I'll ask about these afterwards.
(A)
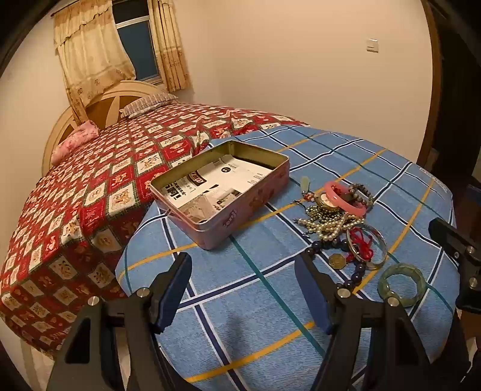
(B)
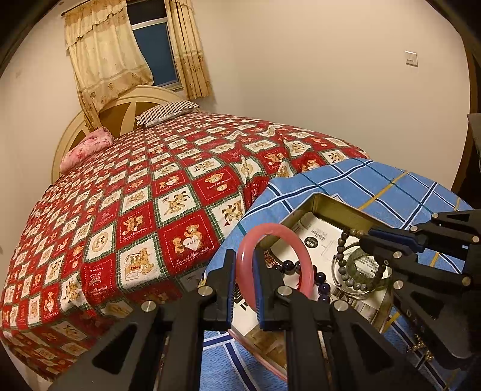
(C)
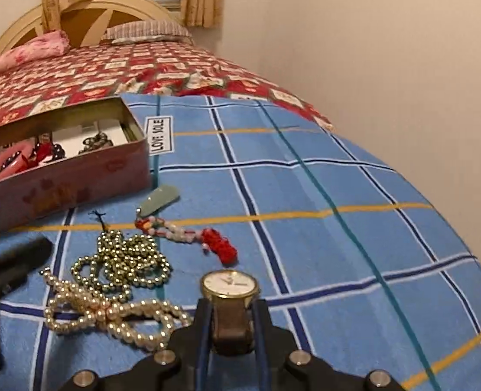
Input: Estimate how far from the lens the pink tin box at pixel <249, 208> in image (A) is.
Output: About 0.253 metres
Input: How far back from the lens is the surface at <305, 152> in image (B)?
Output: About 0.422 metres
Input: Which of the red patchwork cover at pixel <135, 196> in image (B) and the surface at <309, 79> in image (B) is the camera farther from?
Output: The surface at <309, 79> in image (B)
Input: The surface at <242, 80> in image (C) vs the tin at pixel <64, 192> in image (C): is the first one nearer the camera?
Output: No
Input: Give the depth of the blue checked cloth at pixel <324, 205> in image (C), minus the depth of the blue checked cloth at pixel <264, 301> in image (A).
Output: 0.065 metres
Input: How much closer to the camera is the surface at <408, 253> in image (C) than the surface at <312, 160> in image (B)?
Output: 0.216 metres
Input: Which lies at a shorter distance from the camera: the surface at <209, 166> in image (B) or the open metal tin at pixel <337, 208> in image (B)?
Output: The open metal tin at pixel <337, 208> in image (B)
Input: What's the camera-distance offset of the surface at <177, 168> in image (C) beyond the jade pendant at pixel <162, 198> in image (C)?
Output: About 0.043 metres
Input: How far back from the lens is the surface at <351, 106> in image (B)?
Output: About 1.029 metres
